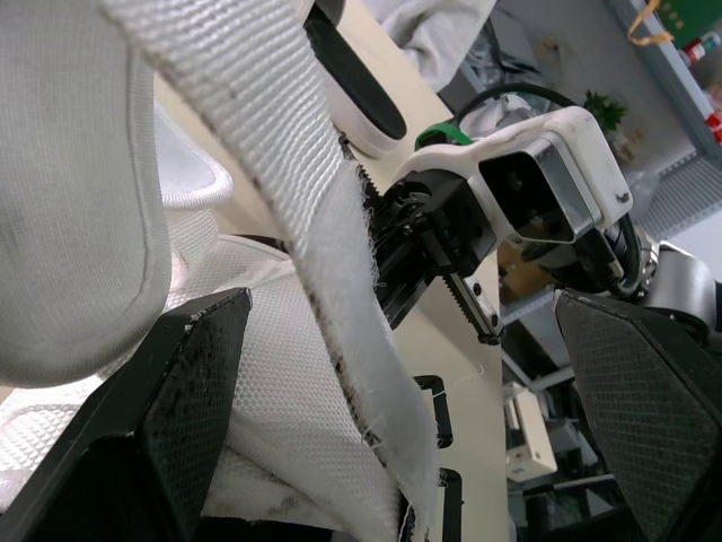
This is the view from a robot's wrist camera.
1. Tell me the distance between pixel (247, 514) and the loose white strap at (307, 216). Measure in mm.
62
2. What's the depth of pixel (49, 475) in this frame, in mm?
53
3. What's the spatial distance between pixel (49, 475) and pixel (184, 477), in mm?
17
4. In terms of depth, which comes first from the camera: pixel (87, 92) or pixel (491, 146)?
pixel (87, 92)
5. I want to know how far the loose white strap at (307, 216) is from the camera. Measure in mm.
59
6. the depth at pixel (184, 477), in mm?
64
